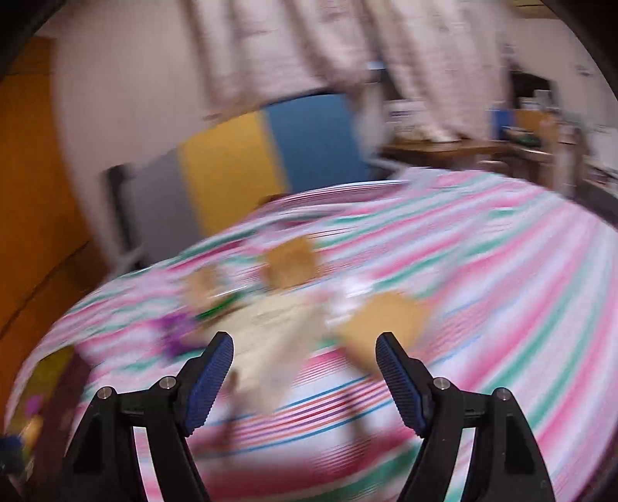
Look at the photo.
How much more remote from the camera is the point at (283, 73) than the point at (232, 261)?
16.4 inches
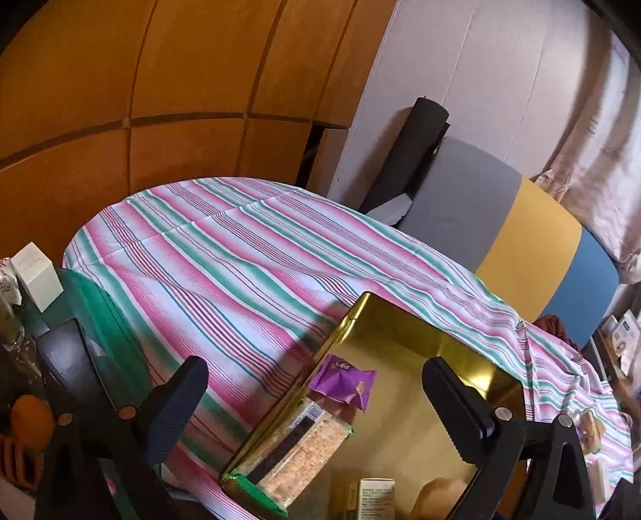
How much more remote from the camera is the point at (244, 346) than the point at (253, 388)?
1.4 inches
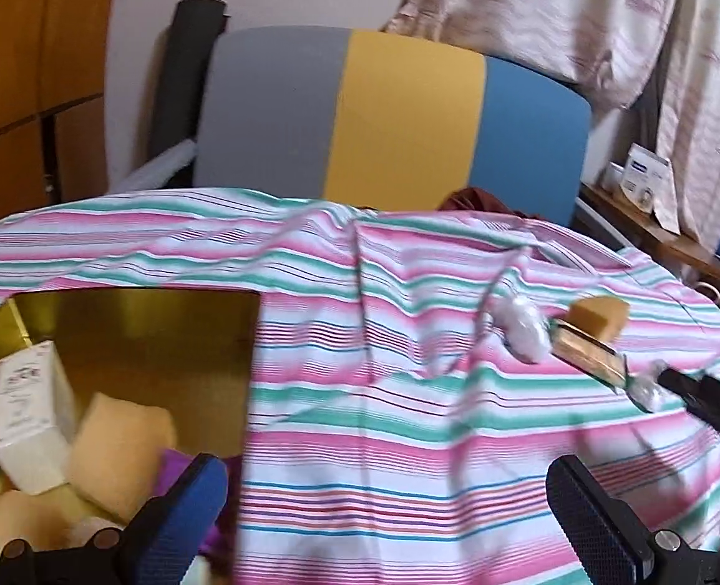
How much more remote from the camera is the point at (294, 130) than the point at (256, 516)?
29.6 inches
